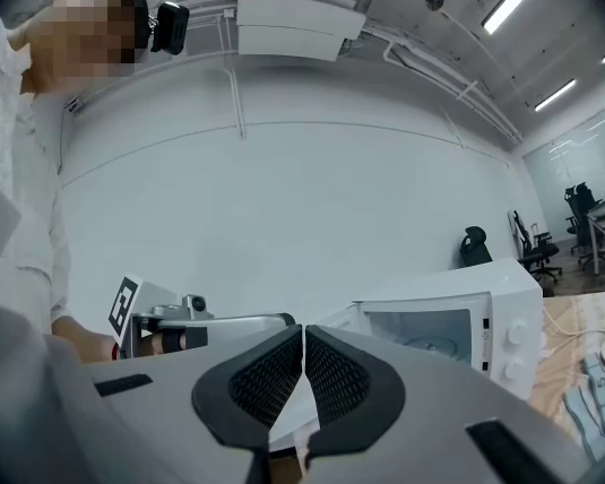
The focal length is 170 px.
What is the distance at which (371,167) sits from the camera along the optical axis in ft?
3.679

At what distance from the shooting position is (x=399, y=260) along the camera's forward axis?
102.8 centimetres

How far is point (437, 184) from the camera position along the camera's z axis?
127.4 centimetres

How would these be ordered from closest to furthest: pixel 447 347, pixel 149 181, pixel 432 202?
1. pixel 447 347
2. pixel 149 181
3. pixel 432 202

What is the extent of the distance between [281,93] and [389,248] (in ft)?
4.685

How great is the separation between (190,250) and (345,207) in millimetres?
894

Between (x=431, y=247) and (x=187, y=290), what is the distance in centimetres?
160.5

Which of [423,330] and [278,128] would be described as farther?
[278,128]

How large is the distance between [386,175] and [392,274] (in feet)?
2.321

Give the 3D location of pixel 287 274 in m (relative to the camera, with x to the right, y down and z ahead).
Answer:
(-0.075, 0.164, 0.859)

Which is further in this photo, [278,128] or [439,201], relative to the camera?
[439,201]

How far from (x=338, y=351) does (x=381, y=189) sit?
1235 millimetres

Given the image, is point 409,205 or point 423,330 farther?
point 409,205

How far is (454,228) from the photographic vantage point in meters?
1.224

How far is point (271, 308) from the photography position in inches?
31.85

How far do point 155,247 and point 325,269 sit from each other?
916 millimetres

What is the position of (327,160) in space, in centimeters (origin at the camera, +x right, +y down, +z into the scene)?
(16.2, -53.8, 105.1)

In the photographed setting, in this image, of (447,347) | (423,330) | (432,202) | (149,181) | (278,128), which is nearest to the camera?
(447,347)

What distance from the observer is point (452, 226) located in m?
1.224

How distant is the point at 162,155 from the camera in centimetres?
83.6

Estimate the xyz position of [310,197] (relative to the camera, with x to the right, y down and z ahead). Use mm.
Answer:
(46, -258, 970)

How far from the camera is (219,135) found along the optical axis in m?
0.936

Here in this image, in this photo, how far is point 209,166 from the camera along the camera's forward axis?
2.898 feet
